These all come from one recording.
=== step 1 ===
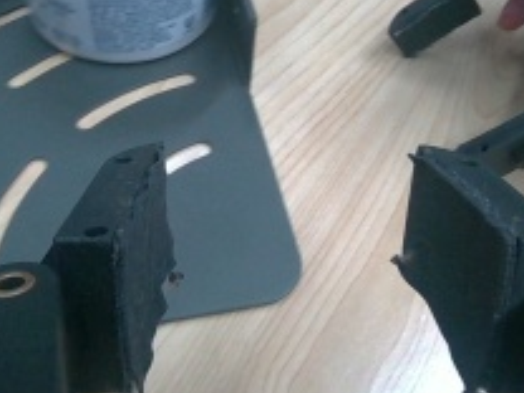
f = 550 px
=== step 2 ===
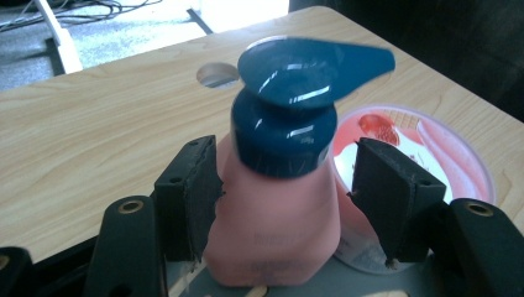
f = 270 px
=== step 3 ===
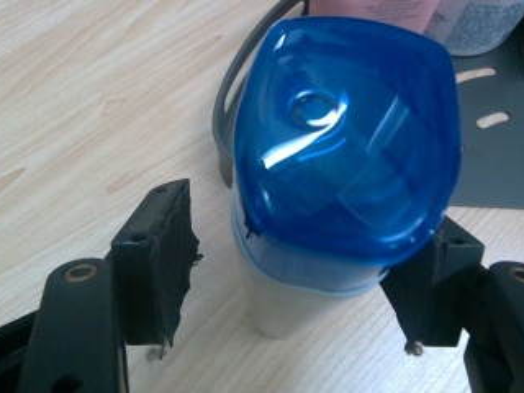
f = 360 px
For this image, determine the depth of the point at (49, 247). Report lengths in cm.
Approximately 21.1 cm.
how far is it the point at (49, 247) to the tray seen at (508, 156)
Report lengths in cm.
Approximately 29.9 cm.
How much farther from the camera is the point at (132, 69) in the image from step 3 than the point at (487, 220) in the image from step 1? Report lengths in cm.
18.9 cm.
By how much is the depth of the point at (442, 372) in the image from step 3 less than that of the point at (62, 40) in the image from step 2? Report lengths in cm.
114.5 cm.
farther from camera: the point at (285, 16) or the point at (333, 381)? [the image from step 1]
The point at (285, 16).
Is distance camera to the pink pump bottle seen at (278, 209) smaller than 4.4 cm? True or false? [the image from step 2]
False.
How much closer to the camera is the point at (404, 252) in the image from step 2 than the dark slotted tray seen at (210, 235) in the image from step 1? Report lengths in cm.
12.1 cm.
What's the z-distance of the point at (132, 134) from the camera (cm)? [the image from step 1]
Approximately 22.3 cm.
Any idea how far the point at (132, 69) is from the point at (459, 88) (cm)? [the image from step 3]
Approximately 24.4 cm.
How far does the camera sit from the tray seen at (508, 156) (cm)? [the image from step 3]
Approximately 23.9 cm.
